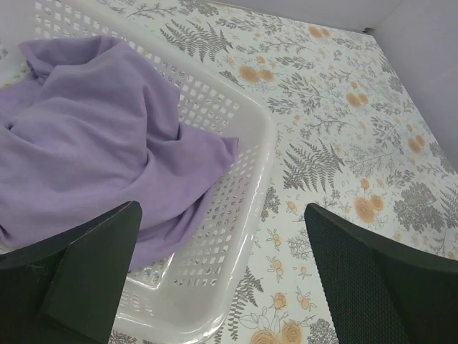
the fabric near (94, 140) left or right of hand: Left.
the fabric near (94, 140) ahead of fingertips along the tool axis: 10.4 cm.
